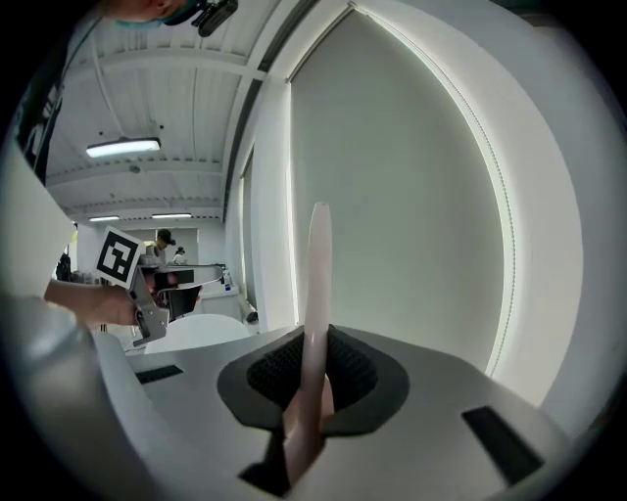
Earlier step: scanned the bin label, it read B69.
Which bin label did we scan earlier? B69
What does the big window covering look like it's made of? It looks like it's made of fabric.
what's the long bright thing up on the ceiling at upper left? a ceiling light
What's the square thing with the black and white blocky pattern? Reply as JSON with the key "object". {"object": "fiducial marker"}
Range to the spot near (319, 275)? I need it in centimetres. 10.6 centimeters
